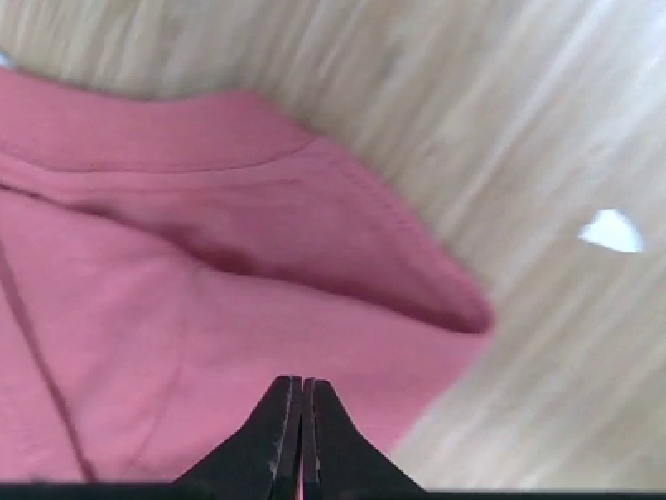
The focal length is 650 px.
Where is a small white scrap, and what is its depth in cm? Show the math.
Location: (610, 229)
Edge pixels: (591, 222), (641, 238)
Apparent size = sqrt((641 - 591)**2 + (238 - 222)**2) = 52 px
Actual size ~ 1.3 cm
Depth = focal length * actual size / apparent size = 650 * 1.3 / 52 = 16.2 cm
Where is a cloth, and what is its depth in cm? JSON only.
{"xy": [47, 278], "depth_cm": 20.3}
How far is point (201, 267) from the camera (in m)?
0.189
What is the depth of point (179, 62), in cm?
16.6
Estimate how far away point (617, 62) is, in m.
0.146
